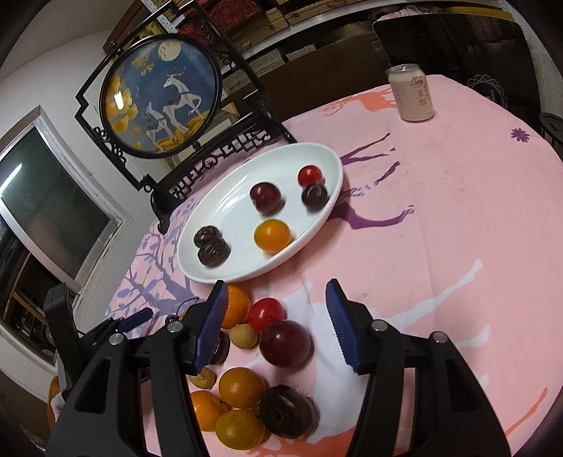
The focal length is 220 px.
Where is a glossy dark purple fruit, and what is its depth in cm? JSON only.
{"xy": [313, 195], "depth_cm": 23.1}
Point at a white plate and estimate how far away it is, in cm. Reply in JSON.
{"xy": [227, 208], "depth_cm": 35.7}
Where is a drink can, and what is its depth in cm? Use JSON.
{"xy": [407, 79], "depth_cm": 21.6}
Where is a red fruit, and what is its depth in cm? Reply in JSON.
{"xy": [266, 311], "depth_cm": 16.9}
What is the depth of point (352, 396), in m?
0.108
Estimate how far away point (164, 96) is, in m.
0.364
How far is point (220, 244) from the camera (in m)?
0.259
